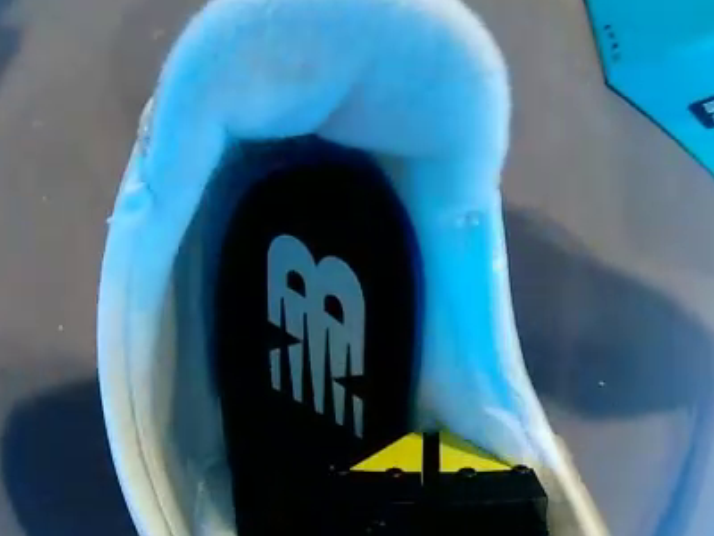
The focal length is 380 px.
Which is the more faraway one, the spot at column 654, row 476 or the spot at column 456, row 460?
The spot at column 654, row 476.

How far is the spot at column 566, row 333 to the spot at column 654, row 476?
189 mm.

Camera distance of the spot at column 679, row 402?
227 mm.

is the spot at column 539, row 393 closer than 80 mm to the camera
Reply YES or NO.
NO.

